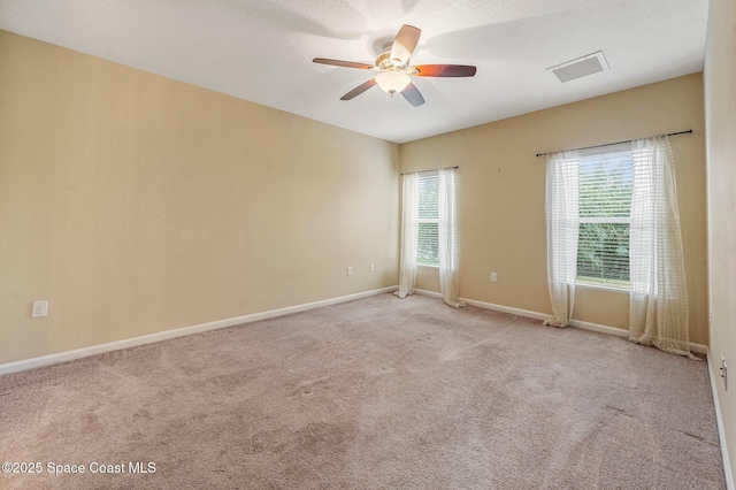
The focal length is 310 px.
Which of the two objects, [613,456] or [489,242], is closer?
[613,456]

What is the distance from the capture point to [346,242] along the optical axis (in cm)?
466

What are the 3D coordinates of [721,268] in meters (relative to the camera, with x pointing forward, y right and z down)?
(1.65, 1.87, 0.12)

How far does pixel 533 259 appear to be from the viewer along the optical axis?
389 centimetres

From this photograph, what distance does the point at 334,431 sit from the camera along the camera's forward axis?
1.72 meters

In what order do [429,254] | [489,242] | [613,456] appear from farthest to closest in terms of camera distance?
[429,254] > [489,242] > [613,456]

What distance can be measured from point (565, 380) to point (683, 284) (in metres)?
1.60

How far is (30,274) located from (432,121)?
4361 millimetres

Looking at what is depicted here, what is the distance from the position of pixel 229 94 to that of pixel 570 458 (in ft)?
13.5

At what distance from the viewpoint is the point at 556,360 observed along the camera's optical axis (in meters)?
2.67

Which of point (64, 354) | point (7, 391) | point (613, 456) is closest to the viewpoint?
point (613, 456)

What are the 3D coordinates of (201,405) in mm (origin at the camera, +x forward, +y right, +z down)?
(1959, -1042, 1006)

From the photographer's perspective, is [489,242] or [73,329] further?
[489,242]

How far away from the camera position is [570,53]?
2562 millimetres

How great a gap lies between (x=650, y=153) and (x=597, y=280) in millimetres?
1348

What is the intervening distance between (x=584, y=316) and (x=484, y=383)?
2012 mm

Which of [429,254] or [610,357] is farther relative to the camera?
[429,254]

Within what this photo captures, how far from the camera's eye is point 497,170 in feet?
13.8

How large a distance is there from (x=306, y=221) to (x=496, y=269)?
8.67 ft

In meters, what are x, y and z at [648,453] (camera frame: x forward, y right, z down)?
(1.57, 1.41, 1.05)

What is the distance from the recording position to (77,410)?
6.17ft

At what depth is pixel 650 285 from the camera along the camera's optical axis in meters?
3.00

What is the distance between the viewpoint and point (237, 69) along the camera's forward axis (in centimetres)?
286
